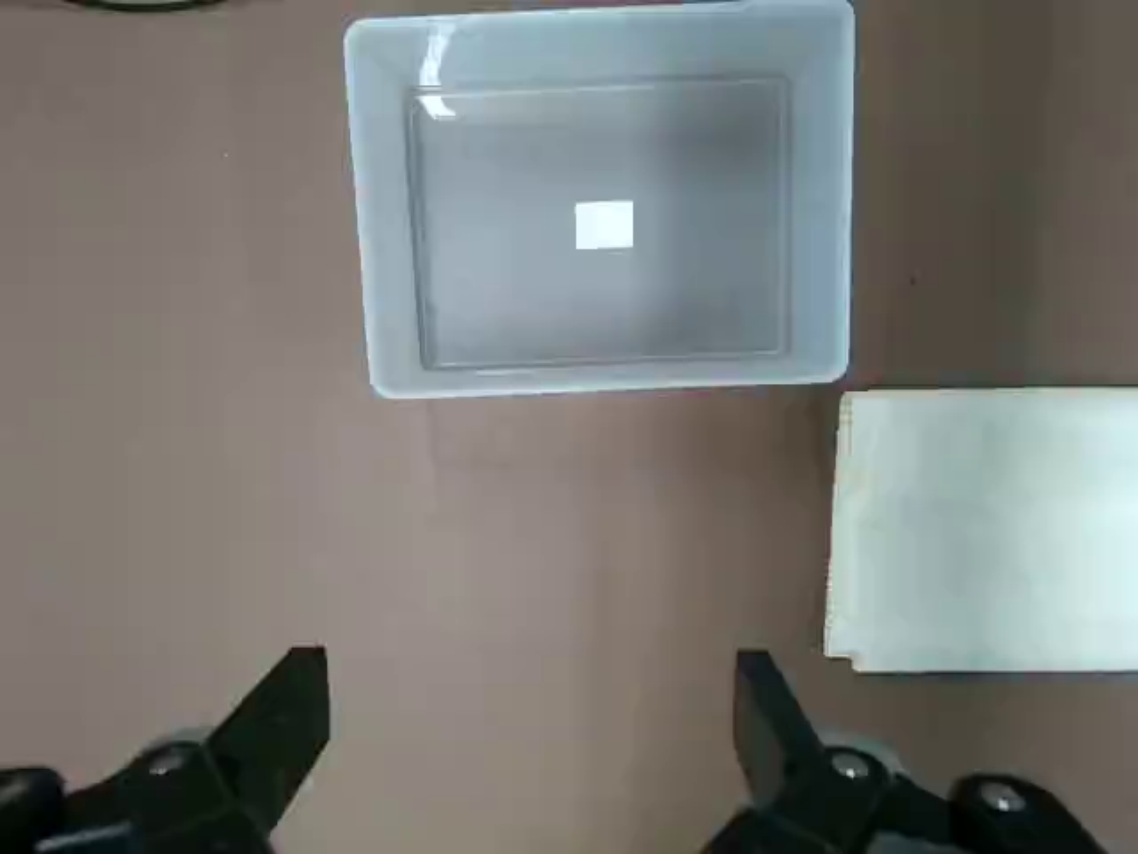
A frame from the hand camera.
- the small white label at [601, 221] span across: 4.4 cm
- camera depth of the small white label at [601, 221]: 54.9 cm
